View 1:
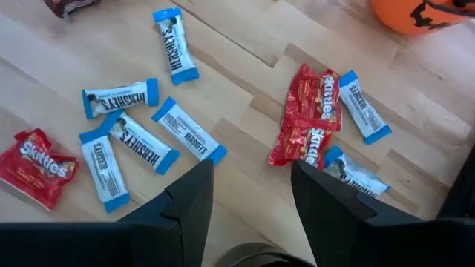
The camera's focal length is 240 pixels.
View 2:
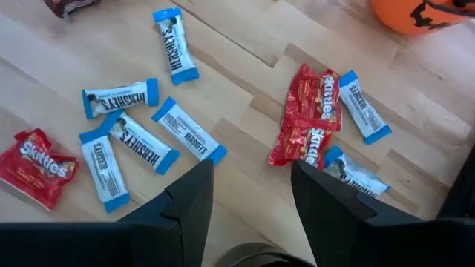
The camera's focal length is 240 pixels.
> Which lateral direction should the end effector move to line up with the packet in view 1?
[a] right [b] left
[b]
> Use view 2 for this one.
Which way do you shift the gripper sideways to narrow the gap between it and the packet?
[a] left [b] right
[a]
